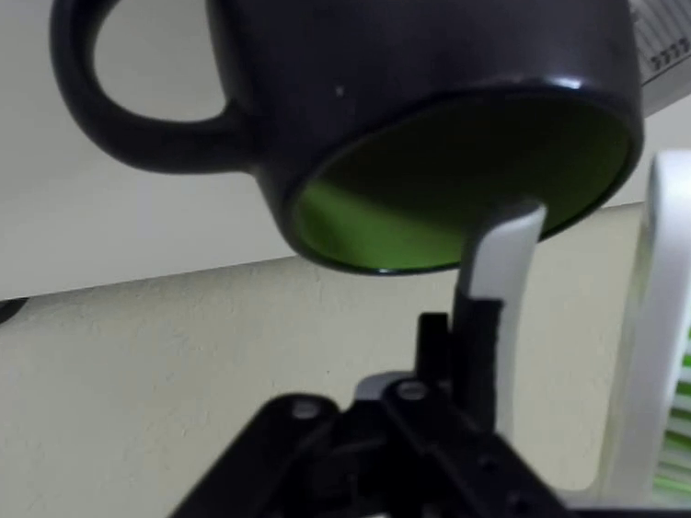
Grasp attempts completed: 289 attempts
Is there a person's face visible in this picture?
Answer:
No, there isn't.
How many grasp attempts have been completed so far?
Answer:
289 grasp attempts have been completed so far.
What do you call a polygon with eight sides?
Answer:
A polygon with eight sides is called an octagon.
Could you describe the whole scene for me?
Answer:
A dark mug with a green interior is tipped so its opening faces the camera, with its handle on the left. A black gripper with a pale finger reaches up toward the rim. Behind them are a white surface and a plain cream-coloured area, and a white object with green stripes stands at the right edge.
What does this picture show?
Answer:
It shows a gripper reaching toward a dark mug with a green inside, next to a white object with green stripes.
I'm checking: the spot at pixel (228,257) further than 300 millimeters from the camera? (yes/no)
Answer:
yes
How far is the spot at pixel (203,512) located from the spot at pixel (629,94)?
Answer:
112 millimeters
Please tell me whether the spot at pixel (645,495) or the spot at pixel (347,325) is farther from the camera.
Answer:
the spot at pixel (347,325)
